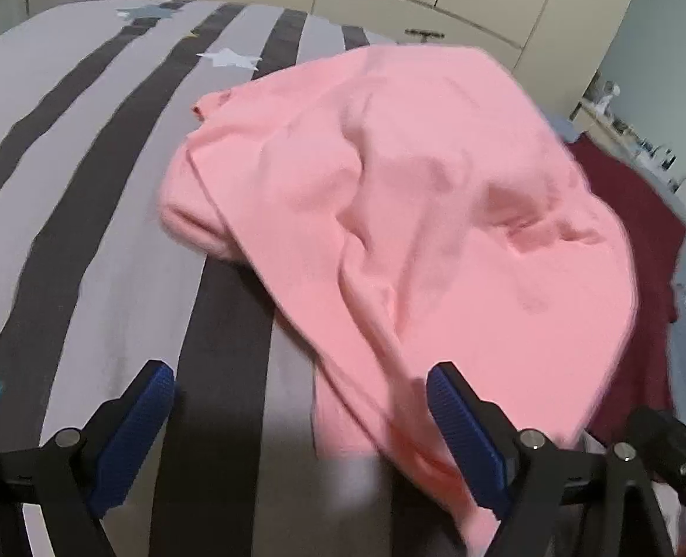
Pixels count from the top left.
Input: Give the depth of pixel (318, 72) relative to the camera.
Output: ~21.6 centimeters
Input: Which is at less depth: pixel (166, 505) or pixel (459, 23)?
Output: pixel (166, 505)
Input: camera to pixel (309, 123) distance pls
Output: ~18.4 centimeters
